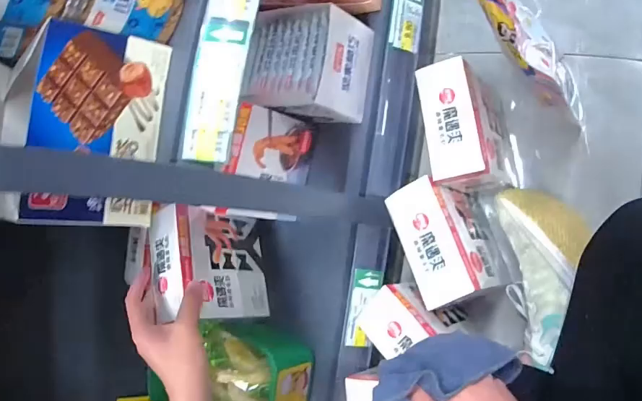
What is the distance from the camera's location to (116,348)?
685 mm

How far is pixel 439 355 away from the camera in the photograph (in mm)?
321

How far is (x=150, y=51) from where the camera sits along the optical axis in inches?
14.35

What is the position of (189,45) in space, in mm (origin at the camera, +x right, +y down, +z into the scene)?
(-113, -137, 359)

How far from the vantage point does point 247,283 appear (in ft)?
1.80

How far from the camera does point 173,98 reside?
0.36 meters

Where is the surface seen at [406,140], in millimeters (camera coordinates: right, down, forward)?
(111, -81, 574)

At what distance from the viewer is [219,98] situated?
35.4 centimetres

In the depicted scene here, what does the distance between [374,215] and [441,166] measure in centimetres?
12.4

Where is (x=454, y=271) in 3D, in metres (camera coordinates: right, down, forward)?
(0.138, 0.071, 0.440)

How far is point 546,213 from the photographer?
44.2 cm

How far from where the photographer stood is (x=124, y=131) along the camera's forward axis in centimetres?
34.5

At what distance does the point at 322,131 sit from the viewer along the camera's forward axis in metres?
0.61
